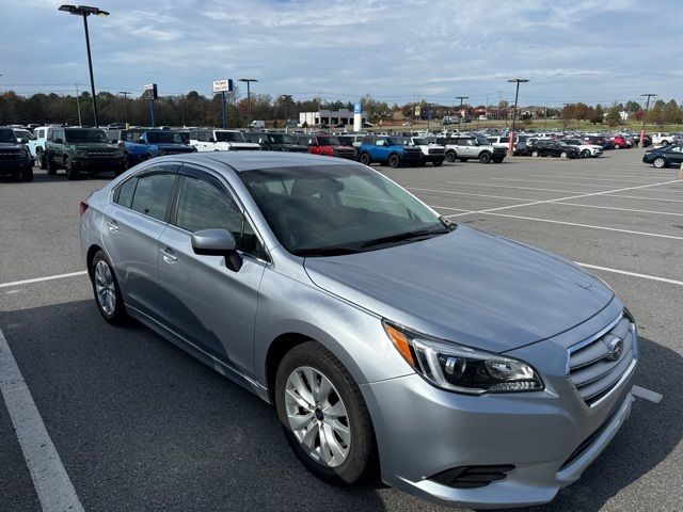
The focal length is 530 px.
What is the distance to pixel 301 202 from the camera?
3.46 meters

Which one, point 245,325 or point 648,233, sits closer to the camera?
point 245,325

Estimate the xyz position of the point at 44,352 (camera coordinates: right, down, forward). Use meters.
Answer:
(-2.43, 0.79, 4.29)

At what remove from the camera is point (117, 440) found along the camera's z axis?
3109 mm

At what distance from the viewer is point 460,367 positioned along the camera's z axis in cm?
222

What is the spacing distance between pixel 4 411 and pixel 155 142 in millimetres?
21271

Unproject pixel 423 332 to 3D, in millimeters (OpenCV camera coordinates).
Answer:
(356, 332, 2289)

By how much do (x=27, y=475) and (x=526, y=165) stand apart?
110 feet

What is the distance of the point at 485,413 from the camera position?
215cm

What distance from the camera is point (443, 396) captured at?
7.12 ft

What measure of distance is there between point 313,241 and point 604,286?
1.79 meters

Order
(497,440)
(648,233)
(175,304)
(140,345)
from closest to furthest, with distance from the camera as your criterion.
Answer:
(497,440) < (175,304) < (140,345) < (648,233)

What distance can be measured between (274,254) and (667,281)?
5733mm

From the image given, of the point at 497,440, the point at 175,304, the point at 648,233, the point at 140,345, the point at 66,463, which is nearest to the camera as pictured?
the point at 497,440

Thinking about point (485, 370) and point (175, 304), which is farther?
point (175, 304)

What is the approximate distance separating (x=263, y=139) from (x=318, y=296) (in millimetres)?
27319

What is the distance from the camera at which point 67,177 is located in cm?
1988

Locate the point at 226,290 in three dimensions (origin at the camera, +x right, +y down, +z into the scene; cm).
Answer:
(-69, 21, 317)

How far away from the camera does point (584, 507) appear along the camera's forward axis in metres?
2.55

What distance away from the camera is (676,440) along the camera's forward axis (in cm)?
313

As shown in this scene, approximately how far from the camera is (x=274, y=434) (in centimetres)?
318

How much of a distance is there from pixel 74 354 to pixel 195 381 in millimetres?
1188
